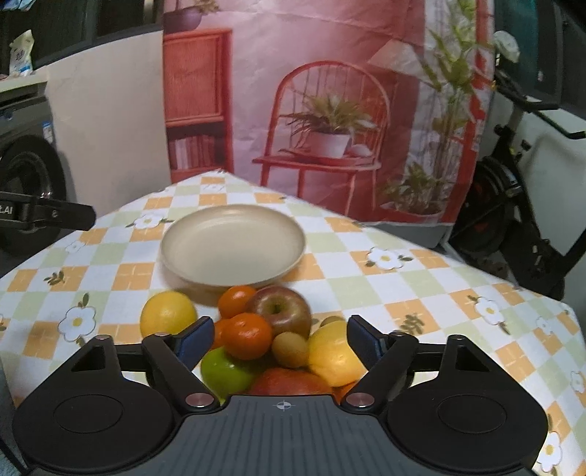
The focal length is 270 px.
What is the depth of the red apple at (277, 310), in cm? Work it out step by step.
True size ≈ 5.2 cm
Opposite edges: (250, 308), (311, 313)
Size in pixels = sqrt((311 - 250)^2 + (313 - 308)^2) = 61 px
Depth = focal length * true size / size in pixels = 270 * 5.2 / 61 = 23.0 cm
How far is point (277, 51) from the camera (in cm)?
65.1
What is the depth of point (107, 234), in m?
0.400
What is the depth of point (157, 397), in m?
0.054
